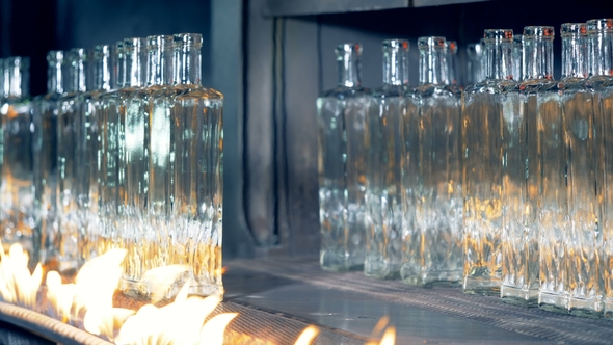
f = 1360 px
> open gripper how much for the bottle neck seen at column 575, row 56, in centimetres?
2.6cm
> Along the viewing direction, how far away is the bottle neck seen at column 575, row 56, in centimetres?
138.2cm
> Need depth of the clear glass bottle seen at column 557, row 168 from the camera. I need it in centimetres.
139.2cm
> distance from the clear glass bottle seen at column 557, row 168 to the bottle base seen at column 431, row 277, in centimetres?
25.1cm
